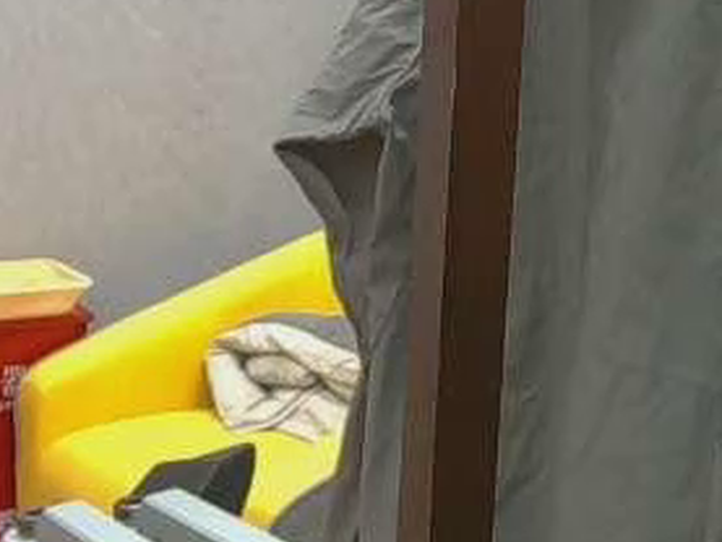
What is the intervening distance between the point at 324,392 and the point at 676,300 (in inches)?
57.40

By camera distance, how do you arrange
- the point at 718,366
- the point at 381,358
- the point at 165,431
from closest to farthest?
the point at 718,366
the point at 381,358
the point at 165,431

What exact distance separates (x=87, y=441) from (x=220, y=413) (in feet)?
0.745

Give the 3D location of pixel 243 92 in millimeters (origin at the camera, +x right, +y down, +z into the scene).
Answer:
(-262, -408, 2351)

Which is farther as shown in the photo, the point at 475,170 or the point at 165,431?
the point at 165,431

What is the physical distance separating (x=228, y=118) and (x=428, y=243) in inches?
74.84

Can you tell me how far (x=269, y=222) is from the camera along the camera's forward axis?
2.453 meters

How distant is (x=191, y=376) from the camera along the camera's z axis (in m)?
1.908

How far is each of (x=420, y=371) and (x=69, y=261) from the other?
5.744ft

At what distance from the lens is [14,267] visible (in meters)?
1.970

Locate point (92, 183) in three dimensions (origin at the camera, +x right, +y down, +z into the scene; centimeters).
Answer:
(-54.6, -18.2, 215.0)

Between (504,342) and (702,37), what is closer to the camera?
(702,37)

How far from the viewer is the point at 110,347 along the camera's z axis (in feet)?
6.004

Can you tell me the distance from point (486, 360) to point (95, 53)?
1.791m

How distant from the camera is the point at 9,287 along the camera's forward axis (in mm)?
1828

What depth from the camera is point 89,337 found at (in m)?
1.850

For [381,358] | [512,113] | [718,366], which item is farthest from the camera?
[381,358]

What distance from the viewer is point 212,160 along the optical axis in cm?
232.8

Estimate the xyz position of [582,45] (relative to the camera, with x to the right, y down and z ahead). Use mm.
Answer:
(112, -113, 504)

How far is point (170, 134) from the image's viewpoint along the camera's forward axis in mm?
2252

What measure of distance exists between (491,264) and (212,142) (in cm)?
189.1

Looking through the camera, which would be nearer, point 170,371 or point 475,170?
point 475,170

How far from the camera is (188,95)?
226.5 centimetres
